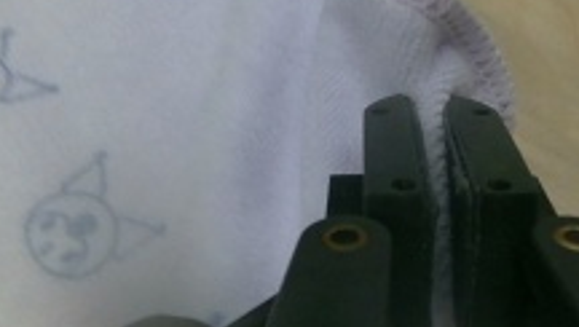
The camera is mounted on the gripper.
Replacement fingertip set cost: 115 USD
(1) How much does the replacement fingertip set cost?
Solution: 115 USD
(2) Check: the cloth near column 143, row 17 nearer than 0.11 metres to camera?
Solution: No
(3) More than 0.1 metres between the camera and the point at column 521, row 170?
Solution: No
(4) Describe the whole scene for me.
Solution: A black two-finger gripper reaches in from the lower right, with a fold of pale fabric between its jaws. The fabric is whitish-lavender with a stitched edge and line-drawn round faces with pointed shapes on top, and it fills most of the view. A tan surface shows at the upper right.
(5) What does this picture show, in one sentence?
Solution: A black robot gripper with its jaws around a fold of pale printed cloth, over a tan surface.
